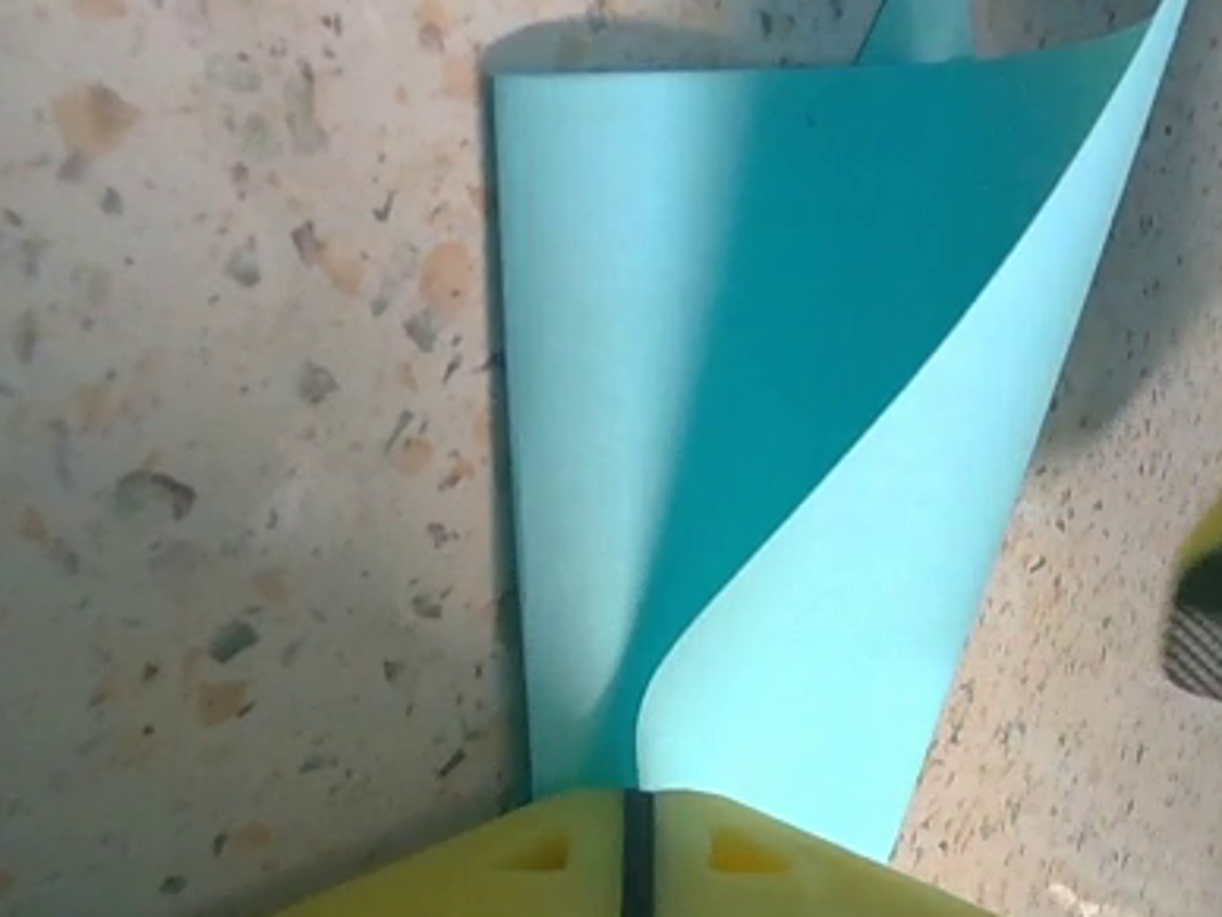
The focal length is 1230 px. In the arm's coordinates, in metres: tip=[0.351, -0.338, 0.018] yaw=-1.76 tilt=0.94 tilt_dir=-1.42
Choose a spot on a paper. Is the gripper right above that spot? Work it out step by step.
Paper: pixel (795, 291)
Where the gripper would land: (571, 821)
Gap right in the image ≈ 0.021 m
Gap up in the image ≈ 0.041 m
Image right, in the arm's axes = (cos(yaw), sin(yaw)) = (cos(-1.76), sin(-1.76)) = (-0.188, -0.982)
Image up, in the arm's axes = (-sin(yaw), cos(yaw)) = (0.982, -0.188)
Move = gap right × image right + gap up × image up = 0.021 × (-0.188, -0.982) + 0.041 × (0.982, -0.188) = (0.036, -0.028) m
Goal = tip + move = (0.351, -0.338) + (0.036, -0.028) = (0.387, -0.366) m
Length of the move = √(0.036² + (-0.028)²) = 0.046 m
Lined up (within 0.02 m)? 0.046 ≥ 0.02, so no
